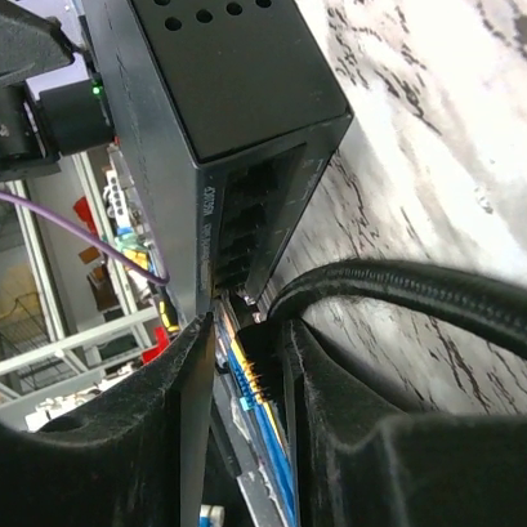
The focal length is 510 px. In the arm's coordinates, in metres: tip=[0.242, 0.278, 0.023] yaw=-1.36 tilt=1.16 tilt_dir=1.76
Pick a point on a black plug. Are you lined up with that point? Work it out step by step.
Black plug: at (262, 342)
Going straight down, the gripper lands at: (251, 327)
Offset right in the picture ≈ 0.005 m
Offset up in the picture ≈ -0.002 m
Picture right, in the arm's axes = (cos(yaw), sin(yaw)) = (cos(-1.36), sin(-1.36)) = (0.209, -0.978)
Picture up, in the arm's axes = (-sin(yaw), cos(yaw)) = (0.978, 0.209)
Move = offset right × picture right + offset up × picture up = 0.005 × (0.209, -0.978) + (-0.002) × (0.978, 0.209) = (-0.001, -0.005) m
Goal = tip + move = (0.242, 0.278) + (-0.001, -0.005) = (0.241, 0.273) m
Length of the move = √((-0.001)² + (-0.005)²) = 0.005 m
Lined up (within 0.02 m)? 0.005 < 0.02, so yes
